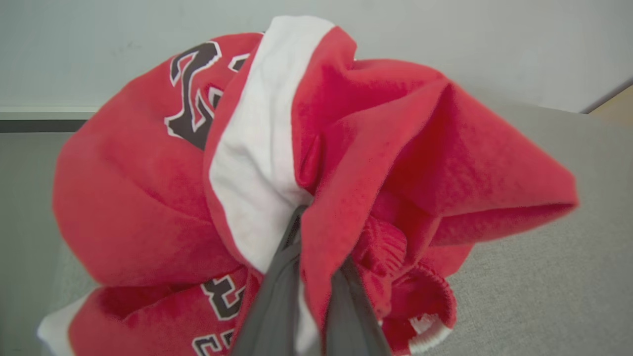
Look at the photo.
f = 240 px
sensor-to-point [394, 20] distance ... 38.8 centimeters
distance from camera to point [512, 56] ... 46.5 centimeters
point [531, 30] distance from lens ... 41.9 centimeters
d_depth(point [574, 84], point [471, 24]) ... 14.0 centimeters
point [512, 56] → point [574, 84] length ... 24.3 centimeters
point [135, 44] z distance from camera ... 37.1 centimeters
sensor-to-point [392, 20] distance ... 38.8 centimeters
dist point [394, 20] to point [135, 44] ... 42.1 centimeters
